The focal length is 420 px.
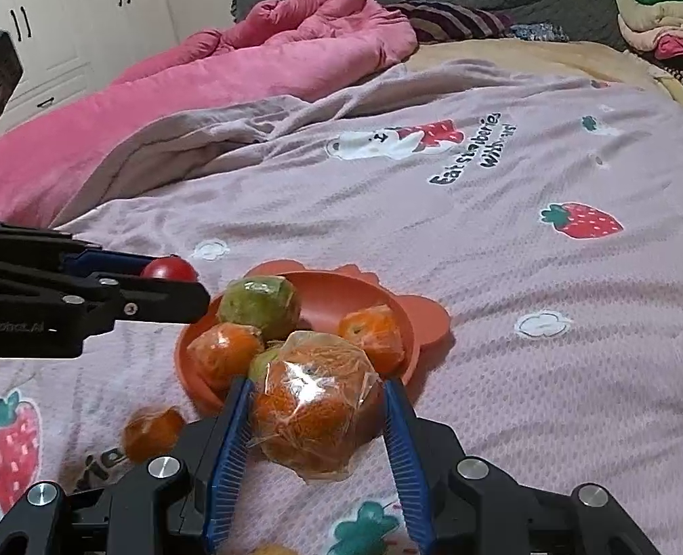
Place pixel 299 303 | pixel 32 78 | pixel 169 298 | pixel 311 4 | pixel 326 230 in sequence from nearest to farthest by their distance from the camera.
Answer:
pixel 169 298 → pixel 299 303 → pixel 326 230 → pixel 311 4 → pixel 32 78

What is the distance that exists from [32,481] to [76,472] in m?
0.038

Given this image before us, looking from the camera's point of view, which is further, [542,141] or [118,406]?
[542,141]

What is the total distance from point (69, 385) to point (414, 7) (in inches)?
70.72

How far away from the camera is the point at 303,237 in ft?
1.124

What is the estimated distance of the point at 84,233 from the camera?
0.406 metres

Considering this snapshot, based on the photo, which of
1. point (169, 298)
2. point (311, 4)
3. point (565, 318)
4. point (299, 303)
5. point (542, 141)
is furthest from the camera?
point (311, 4)

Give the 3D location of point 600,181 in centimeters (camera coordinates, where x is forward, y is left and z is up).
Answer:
(36.0, -26.7, 9.9)

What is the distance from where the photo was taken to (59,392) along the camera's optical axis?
0.785ft

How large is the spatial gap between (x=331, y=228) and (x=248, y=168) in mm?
209

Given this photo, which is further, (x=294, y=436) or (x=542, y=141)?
(x=542, y=141)

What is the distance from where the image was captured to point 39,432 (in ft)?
0.710

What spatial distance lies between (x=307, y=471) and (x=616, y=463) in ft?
0.521

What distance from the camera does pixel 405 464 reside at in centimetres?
8.8

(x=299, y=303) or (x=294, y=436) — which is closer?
(x=294, y=436)

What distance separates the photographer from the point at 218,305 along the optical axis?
0.938ft

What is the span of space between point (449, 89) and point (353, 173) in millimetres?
364

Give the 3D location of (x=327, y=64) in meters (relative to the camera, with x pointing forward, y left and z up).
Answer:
(0.745, 0.023, 0.420)

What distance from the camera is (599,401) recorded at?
181 millimetres

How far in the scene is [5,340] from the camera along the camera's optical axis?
0.302 ft

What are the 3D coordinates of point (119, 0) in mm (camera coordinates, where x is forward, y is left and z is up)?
(1983, 1413, 1836)

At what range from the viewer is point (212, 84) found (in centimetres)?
58.9

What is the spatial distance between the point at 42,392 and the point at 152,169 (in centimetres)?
32.6
